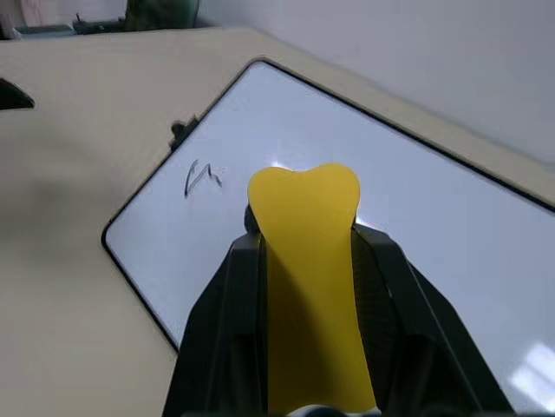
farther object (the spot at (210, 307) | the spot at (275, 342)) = spot at (275, 342)
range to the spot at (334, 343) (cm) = 8.8
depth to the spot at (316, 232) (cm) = 9.4
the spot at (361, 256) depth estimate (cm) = 8.6
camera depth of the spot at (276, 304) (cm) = 9.0
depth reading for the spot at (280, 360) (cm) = 8.7
